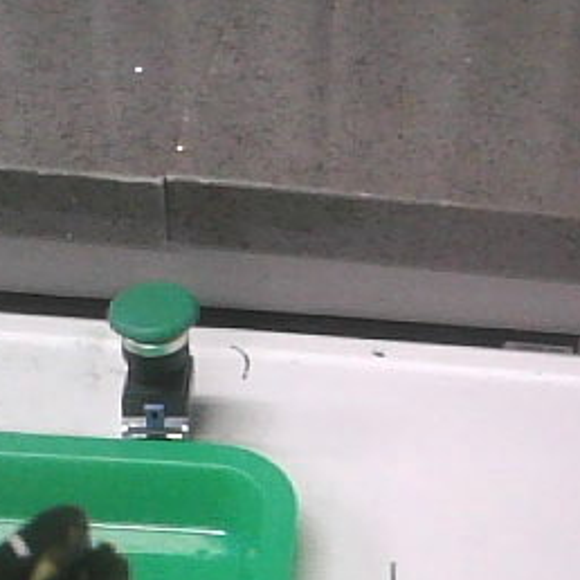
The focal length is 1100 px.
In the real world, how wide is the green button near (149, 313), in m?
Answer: 0.038 metres or so.
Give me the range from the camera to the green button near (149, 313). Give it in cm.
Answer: 48.3 centimetres.
